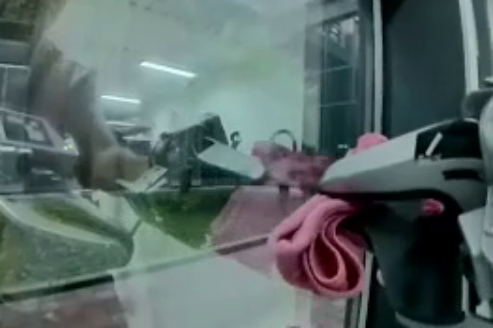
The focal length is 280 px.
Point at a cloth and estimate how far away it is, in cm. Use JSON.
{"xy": [323, 242], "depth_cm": 16.9}
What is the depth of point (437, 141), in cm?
13.5
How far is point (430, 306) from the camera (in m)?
0.135
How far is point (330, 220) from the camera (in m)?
0.172
